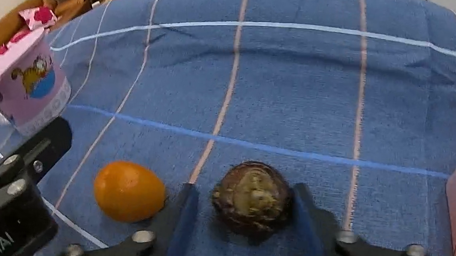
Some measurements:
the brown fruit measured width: 4 cm
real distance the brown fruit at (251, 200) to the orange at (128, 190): 6 cm
